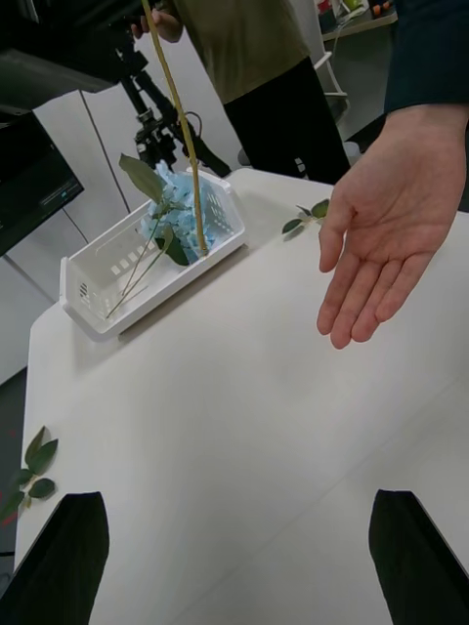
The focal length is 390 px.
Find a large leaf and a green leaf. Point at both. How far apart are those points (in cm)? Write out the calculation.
Large leaf: pixel (41, 489), depth: about 52.1 cm
Green leaf: pixel (141, 174), depth: about 72.4 cm
Gap in the image plane: about 51.4 cm
Depth gap = 72.4 - 52.1 = 20.3 cm
Total distance = sqrt(gap in the image plane^2 + depth gap^2) = sqrt(51.4^2 + 20.3^2) = 55.3 cm
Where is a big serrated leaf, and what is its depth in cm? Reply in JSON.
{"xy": [34, 445], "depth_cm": 60.9}
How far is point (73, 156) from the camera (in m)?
2.053
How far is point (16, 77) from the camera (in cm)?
21.9
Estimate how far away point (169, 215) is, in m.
0.797
